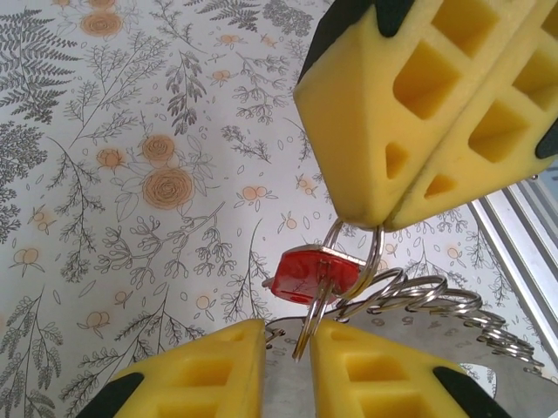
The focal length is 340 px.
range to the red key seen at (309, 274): 106mm.
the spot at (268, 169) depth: 294mm.
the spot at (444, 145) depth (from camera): 65mm.
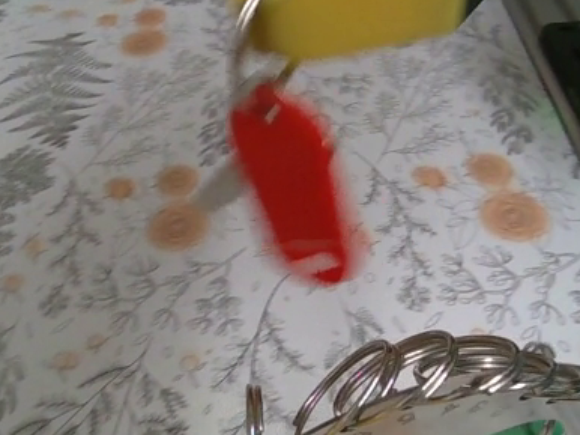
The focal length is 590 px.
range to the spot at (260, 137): 113mm.
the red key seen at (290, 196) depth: 119mm.
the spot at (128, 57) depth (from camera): 490mm.
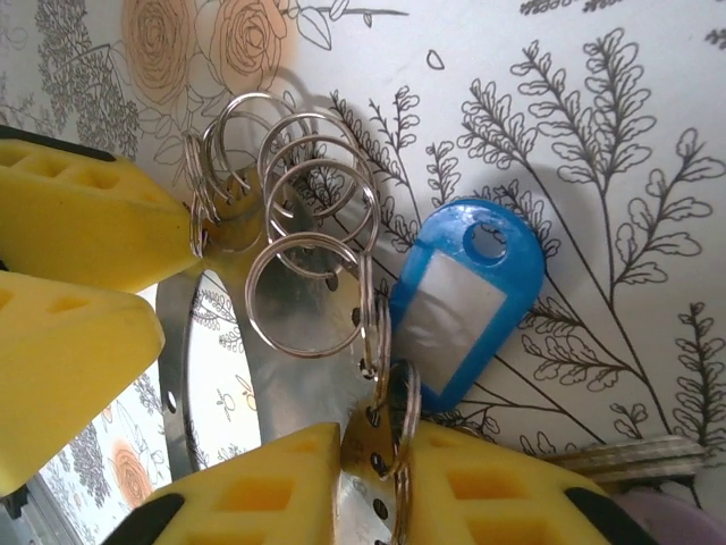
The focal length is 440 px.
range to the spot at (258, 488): 72mm.
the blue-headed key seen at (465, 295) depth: 78mm.
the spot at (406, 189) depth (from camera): 87mm.
